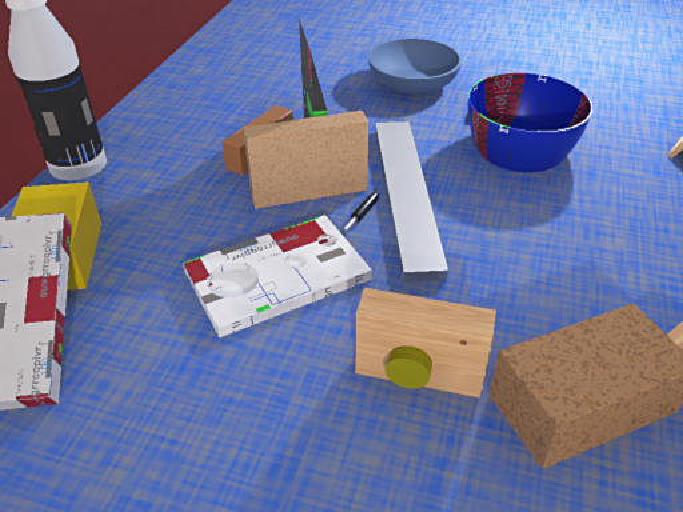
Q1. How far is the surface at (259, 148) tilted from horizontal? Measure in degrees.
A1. 90 degrees

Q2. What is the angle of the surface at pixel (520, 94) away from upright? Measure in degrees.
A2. 13 degrees

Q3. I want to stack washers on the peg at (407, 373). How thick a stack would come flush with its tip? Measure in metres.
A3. 0.01 meters

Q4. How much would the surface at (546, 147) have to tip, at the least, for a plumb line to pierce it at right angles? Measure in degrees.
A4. 79 degrees

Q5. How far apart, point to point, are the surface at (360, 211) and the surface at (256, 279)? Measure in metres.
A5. 0.11 meters

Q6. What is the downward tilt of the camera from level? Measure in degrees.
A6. 41 degrees

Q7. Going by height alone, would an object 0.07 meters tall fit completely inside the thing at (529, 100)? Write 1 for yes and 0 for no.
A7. 0

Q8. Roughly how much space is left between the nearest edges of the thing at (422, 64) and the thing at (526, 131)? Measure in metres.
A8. 0.06 meters

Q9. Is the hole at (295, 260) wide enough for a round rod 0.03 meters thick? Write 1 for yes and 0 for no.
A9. 0

